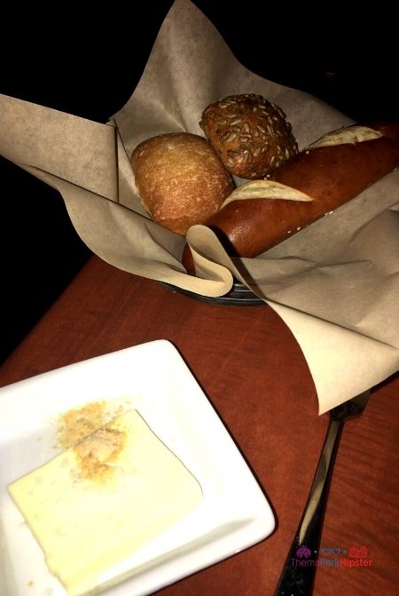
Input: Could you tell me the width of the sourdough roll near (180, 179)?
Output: 7.3 cm
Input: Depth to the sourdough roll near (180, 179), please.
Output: 47.2 cm
